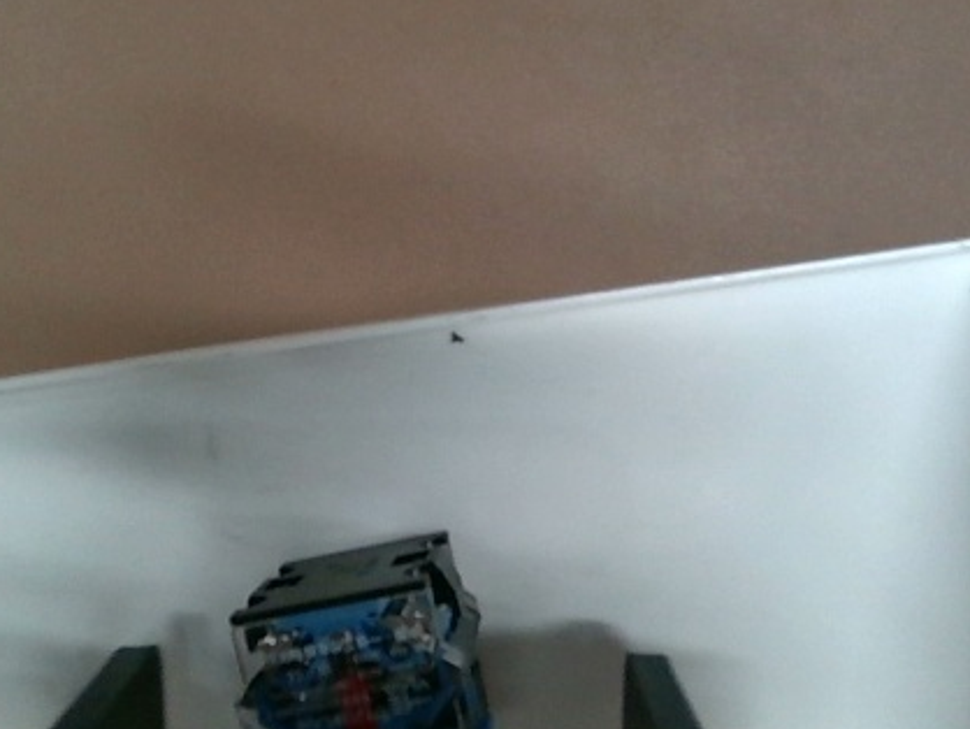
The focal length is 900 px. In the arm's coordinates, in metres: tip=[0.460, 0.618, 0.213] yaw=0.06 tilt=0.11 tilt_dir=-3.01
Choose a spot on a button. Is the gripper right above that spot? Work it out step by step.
Button: pixel (360, 686)
Going straight down, the gripper lands at: (399, 679)
Gap right in the picture ≈ -0.004 m
Gap up in the picture ≈ 0.007 m
Picture right, in the arm's axes = (cos(yaw), sin(yaw)) = (cos(0.06), sin(0.06)) = (0.998, 0.060)
Picture up, in the arm's axes = (-sin(yaw), cos(yaw)) = (-0.060, 0.998)
Move = gap right · picture right + gap up · picture up = -0.004 · (0.998, 0.060) + 0.007 · (-0.060, 0.998) = (-0.004, 0.007) m
New position = tip + move = (0.460, 0.618) + (-0.004, 0.007) = (0.456, 0.625) m
Length of the move = √((-0.004)² + 0.007²) = 0.008 m
Lined up (within 0.02 m)? 0.008 < 0.02, so yes
